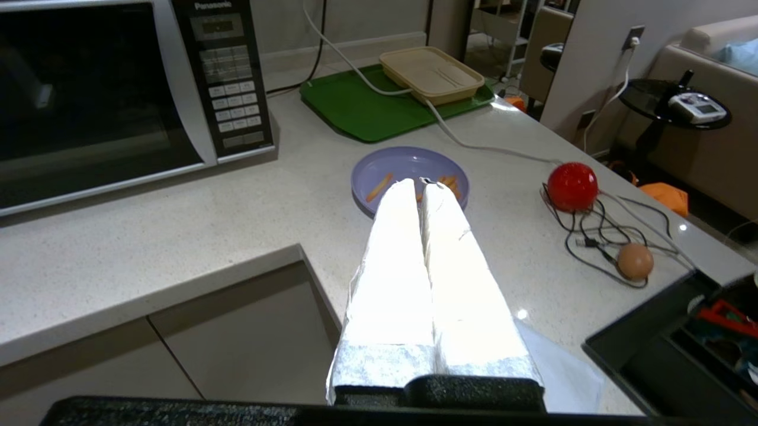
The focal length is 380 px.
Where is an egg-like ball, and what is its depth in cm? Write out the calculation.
Pixel: (635, 260)
Opposite edges: (629, 280), (641, 244)
Size in pixels = √((641 − 629)² + (280 − 244)²) = 38 px
Actual size ≈ 5.5 cm
Depth = focal length × actual size ÷ size in pixels = 380 × 5.5 ÷ 38 = 55.0 cm
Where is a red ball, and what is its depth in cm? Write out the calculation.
Pixel: (572, 186)
Opposite edges: (565, 162), (579, 212)
Size in pixels = √((579 − 565)² + (212 − 162)²) = 52 px
Actual size ≈ 8.7 cm
Depth = focal length × actual size ÷ size in pixels = 380 × 8.7 ÷ 52 = 63.6 cm
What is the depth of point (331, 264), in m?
0.57
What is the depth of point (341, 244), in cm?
59.4
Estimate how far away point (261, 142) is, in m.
0.65
